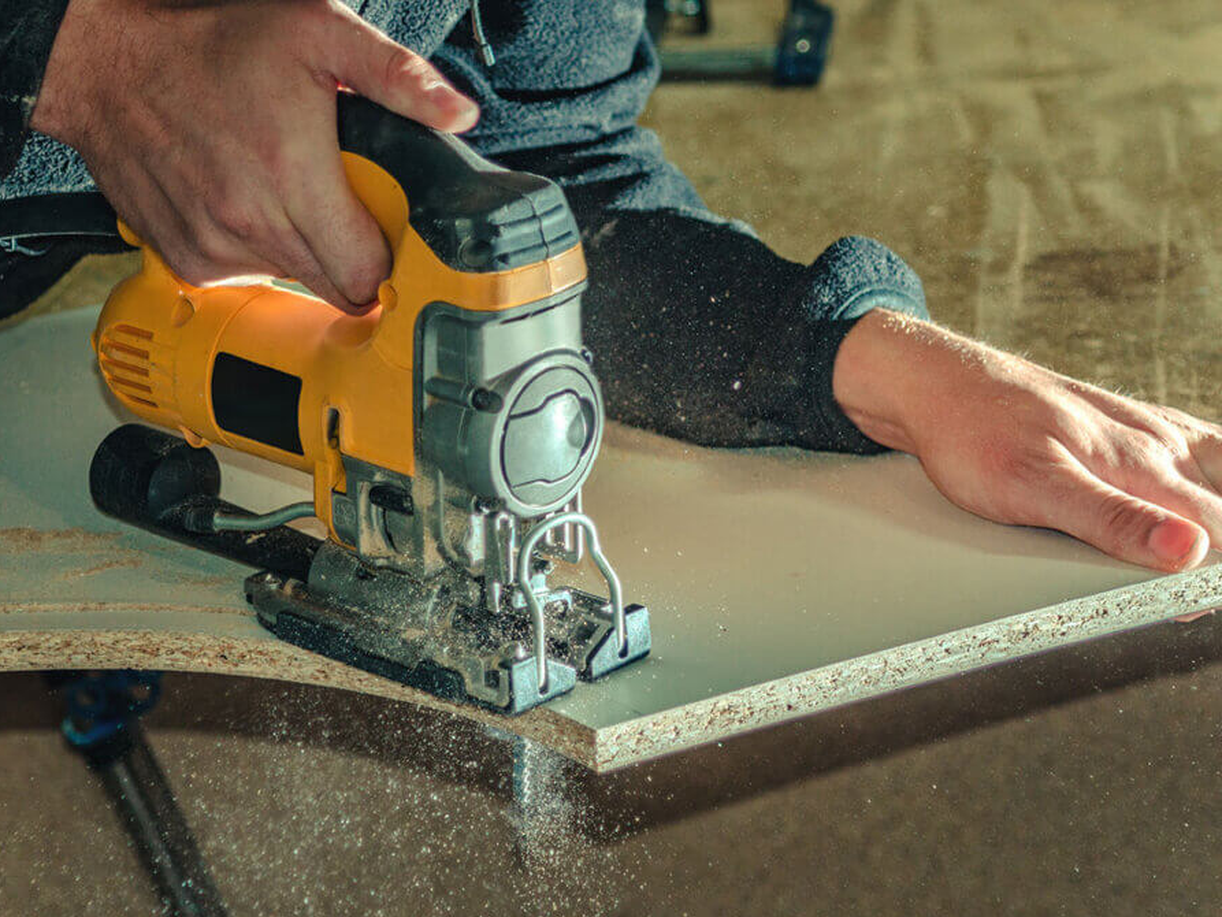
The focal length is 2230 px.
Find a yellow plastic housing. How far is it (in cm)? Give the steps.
Position in the image: (303, 342)
Opposite edges: (106, 375), (585, 275)
Span in the image = sqrt((585 - 106)^2 + (375 - 275)^2) = 489 px
Actual span ≈ 16.9 cm
Depth = focal length * actual span / span in the image = 2230 * 16.9 / 489 = 77.1 cm
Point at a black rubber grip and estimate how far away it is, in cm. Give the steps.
Position in the image: (460, 192)
Opposite edges: (340, 117), (559, 253)
Span in the image = sqrt((559 - 340)^2 + (253 - 117)^2) = 258 px
Actual span ≈ 8.1 cm
Depth = focal length * actual span / span in the image = 2230 * 8.1 / 258 = 70.0 cm
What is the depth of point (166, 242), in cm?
80.9
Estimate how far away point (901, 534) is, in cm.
82.7
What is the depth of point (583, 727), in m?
0.713
